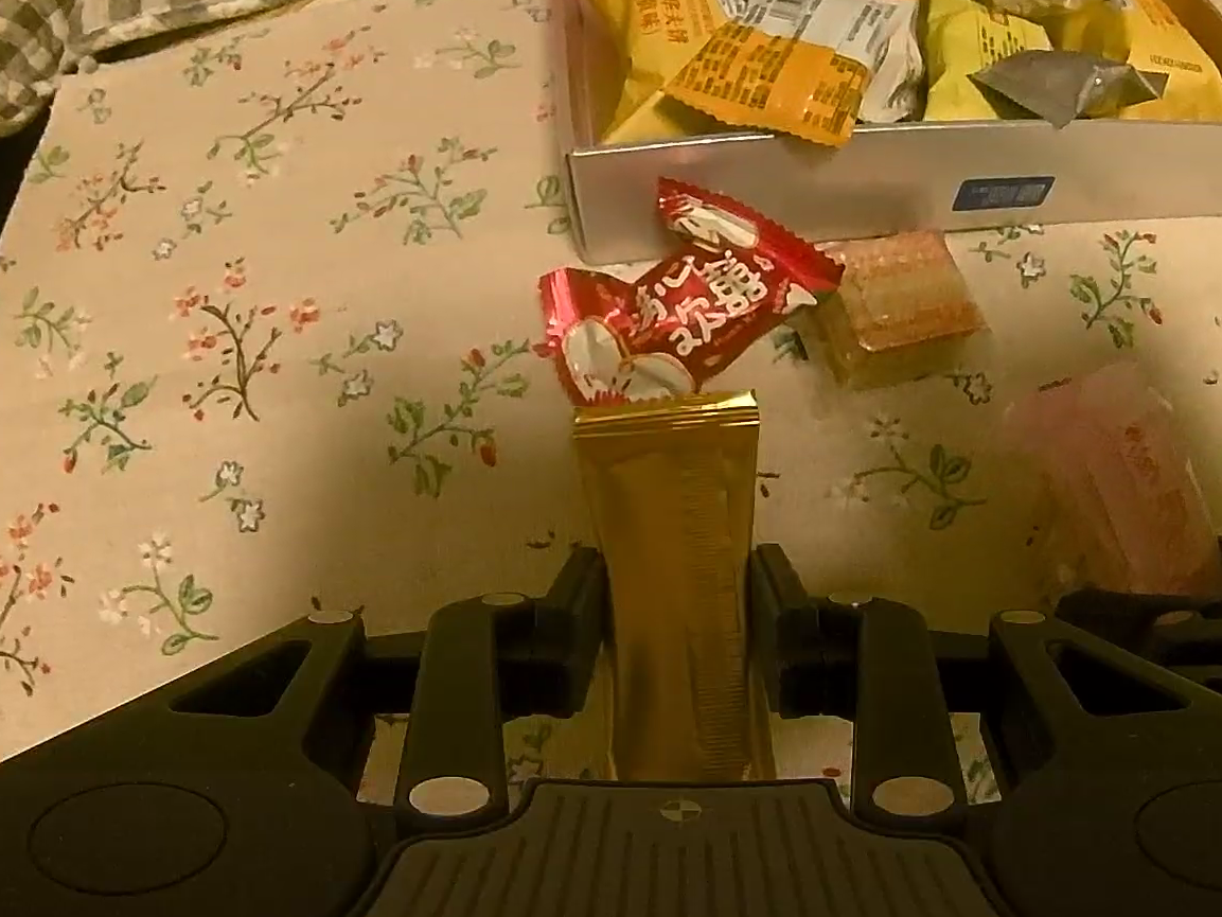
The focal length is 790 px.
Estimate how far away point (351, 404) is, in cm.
20.2
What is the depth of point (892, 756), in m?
0.067
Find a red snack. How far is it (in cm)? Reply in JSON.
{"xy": [649, 338], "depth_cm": 19.1}
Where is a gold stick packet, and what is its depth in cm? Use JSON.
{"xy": [667, 473], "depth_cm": 15.5}
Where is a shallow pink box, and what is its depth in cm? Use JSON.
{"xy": [932, 176], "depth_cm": 21.0}
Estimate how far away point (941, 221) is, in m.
0.226
